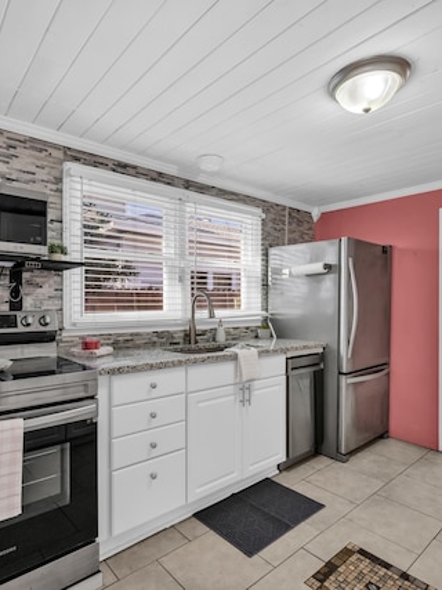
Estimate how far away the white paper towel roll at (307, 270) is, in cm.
324.2
